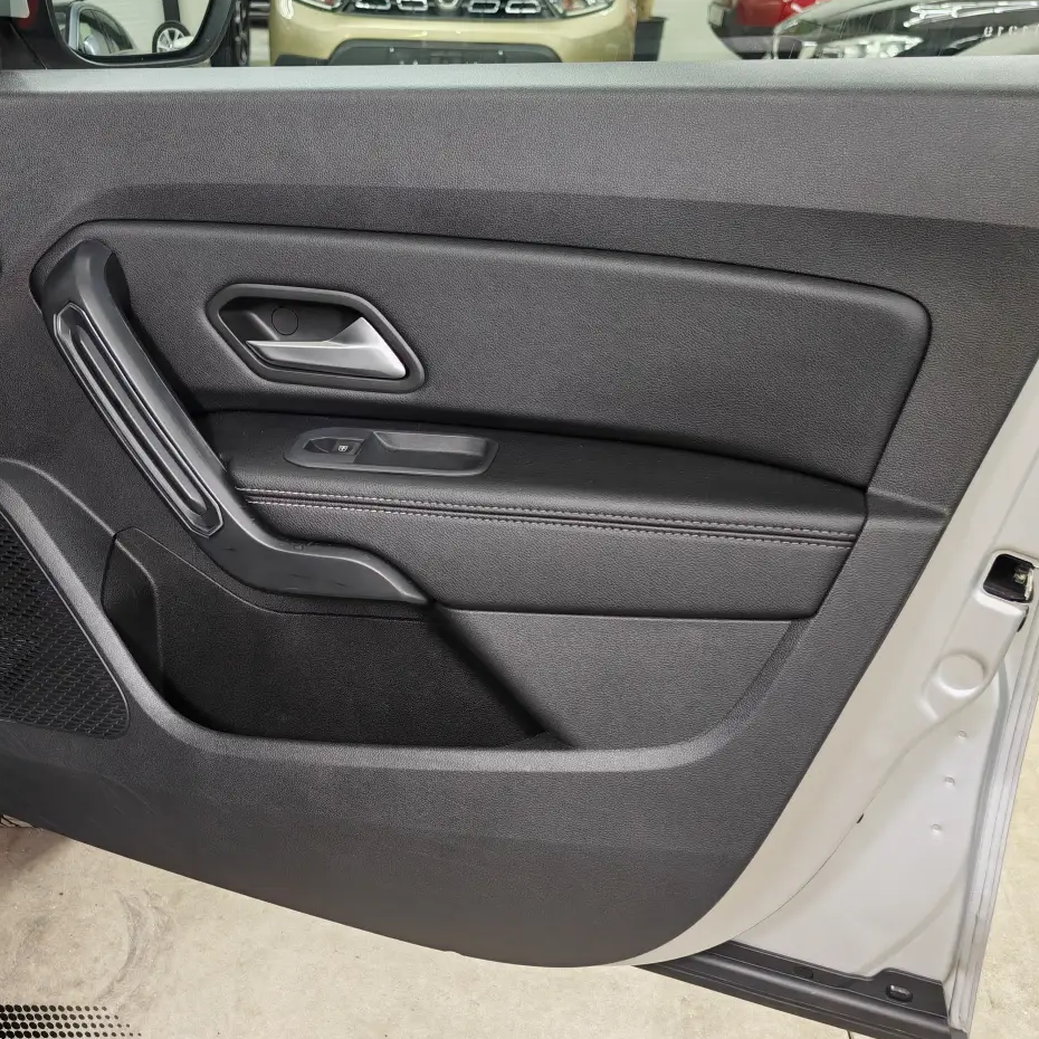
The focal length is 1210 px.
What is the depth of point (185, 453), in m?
0.814
